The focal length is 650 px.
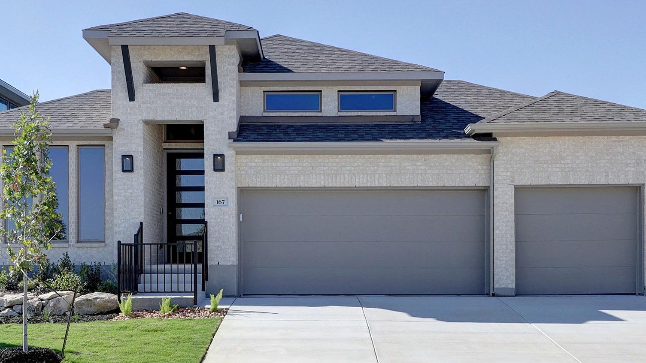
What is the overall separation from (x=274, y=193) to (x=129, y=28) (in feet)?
14.3

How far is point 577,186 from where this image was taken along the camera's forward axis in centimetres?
1283

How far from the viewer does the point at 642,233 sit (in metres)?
12.7

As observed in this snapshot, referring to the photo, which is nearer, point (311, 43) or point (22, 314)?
point (22, 314)

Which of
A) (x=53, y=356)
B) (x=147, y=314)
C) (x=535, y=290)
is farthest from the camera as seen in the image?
(x=535, y=290)

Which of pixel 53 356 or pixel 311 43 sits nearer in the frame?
pixel 53 356

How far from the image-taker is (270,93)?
14114mm

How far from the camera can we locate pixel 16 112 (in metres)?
13.7

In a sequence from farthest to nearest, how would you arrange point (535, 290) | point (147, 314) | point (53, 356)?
point (535, 290) → point (147, 314) → point (53, 356)

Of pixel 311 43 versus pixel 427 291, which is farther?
pixel 311 43

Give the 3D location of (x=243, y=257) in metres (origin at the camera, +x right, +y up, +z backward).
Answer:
(-1.57, -1.50, -12.95)

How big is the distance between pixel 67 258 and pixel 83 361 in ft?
18.2

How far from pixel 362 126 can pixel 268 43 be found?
160 inches

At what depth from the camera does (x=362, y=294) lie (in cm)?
1298

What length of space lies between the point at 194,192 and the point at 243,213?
2134 mm

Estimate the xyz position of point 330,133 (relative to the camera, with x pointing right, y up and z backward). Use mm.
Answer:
(145, 956, -13111)

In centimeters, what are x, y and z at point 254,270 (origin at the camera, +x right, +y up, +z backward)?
(-135, -177, -1298)

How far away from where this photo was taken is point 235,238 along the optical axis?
12.7 meters

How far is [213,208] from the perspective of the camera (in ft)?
41.6

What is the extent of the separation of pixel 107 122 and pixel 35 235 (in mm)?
5292

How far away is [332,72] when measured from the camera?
45.3 ft

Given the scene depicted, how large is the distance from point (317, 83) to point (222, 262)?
4338 mm

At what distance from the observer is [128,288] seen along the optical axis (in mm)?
11824
